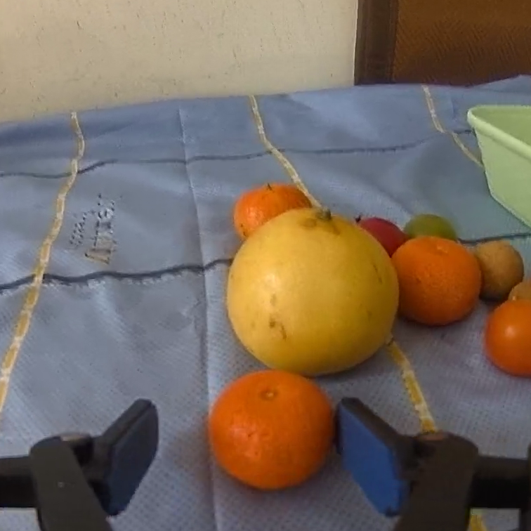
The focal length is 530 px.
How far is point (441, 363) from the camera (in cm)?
19.6
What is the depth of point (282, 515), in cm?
14.7
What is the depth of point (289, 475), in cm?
14.6
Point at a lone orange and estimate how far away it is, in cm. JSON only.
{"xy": [272, 429], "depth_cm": 14.5}
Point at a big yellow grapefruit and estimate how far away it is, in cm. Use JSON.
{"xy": [312, 292], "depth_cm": 16.9}
